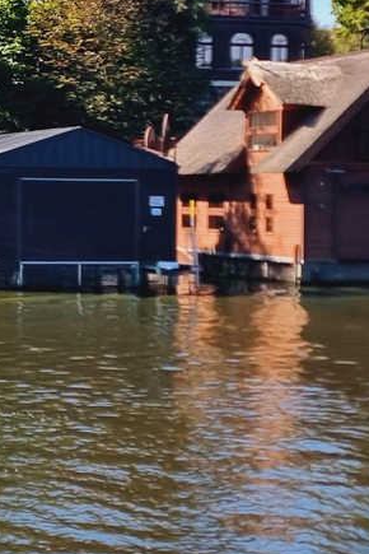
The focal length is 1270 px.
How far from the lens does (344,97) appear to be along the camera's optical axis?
35.8 m

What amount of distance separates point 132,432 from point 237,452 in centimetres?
155

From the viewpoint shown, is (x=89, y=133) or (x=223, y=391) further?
(x=89, y=133)

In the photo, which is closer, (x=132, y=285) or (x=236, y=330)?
(x=236, y=330)

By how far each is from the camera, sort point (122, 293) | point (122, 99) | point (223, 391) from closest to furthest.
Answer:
1. point (223, 391)
2. point (122, 293)
3. point (122, 99)

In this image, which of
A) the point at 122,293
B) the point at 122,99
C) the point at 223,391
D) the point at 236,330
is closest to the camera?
the point at 223,391

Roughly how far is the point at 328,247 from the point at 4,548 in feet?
85.8

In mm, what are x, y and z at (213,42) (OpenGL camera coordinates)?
(1549, 12646, -68116)

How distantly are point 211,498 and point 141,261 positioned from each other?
71.3 ft

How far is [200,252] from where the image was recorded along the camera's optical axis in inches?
1684

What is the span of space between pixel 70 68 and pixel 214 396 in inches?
1292

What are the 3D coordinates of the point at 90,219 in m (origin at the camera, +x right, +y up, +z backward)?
(-2.40, 1.47, -32.66)

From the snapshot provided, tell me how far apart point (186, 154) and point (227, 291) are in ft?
34.6

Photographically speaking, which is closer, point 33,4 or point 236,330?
point 236,330

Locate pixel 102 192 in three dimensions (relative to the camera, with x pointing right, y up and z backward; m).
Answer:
(-2.12, 2.17, -32.77)

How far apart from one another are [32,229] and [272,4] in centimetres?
4050

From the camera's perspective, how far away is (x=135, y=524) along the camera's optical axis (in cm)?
1091

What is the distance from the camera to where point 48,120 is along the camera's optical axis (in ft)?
160

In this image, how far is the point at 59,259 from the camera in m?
32.5

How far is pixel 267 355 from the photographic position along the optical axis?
21027 millimetres

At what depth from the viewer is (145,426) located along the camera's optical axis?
15.0 meters

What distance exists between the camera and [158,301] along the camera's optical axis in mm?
30232

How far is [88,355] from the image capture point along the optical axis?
20851 millimetres
